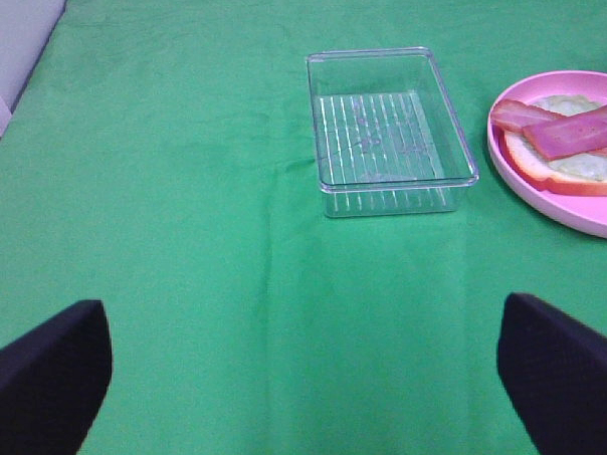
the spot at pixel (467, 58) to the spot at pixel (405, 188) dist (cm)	26.8
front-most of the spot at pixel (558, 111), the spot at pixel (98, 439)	spot at pixel (98, 439)
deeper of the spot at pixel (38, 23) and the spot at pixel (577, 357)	spot at pixel (38, 23)
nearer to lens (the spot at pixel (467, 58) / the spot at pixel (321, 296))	spot at pixel (321, 296)
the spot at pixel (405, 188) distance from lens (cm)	41.4
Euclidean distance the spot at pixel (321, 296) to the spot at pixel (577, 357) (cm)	31.1
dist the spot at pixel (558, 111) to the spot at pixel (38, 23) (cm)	61.2
